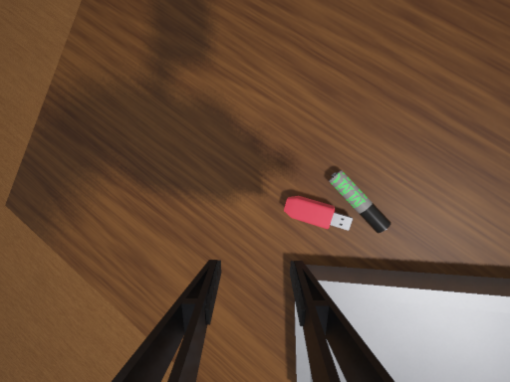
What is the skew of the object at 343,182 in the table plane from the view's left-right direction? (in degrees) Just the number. 47
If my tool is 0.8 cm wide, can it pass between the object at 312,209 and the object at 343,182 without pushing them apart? No
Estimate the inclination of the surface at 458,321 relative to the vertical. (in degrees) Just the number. 90
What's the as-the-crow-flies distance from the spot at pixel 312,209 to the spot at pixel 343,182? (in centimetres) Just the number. 2.5
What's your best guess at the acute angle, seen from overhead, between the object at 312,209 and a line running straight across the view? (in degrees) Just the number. 14
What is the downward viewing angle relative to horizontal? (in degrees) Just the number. 73
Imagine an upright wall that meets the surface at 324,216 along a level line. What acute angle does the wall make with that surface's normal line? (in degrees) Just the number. 0
